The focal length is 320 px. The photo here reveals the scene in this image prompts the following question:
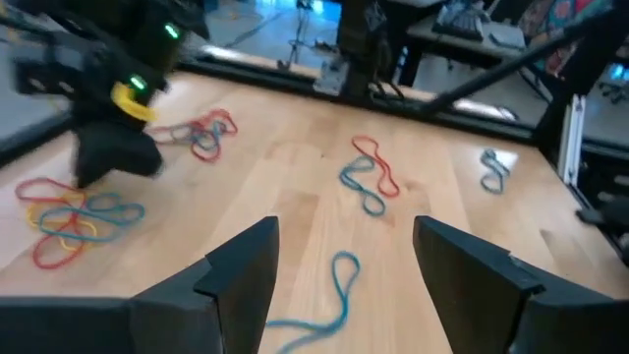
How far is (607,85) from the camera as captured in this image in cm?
372.9

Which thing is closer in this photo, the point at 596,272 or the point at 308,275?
the point at 308,275

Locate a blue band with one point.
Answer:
(344,306)

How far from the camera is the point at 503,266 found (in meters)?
0.069

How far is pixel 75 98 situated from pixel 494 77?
1.948ft

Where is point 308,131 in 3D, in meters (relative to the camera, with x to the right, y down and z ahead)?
(-0.015, -0.079, 0.518)

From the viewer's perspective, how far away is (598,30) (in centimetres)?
48.0

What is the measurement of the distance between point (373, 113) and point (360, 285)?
39.3cm

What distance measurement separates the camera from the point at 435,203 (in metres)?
0.415

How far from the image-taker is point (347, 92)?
0.613m

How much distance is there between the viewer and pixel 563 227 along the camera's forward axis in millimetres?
412

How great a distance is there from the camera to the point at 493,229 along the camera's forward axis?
39.0 cm

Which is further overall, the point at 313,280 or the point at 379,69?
the point at 379,69

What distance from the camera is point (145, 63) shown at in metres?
0.297

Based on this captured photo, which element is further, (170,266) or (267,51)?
(267,51)

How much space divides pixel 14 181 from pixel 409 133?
1.784ft

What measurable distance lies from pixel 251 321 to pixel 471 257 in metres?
0.055

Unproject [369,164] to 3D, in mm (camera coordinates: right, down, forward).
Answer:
(76, -23, 466)
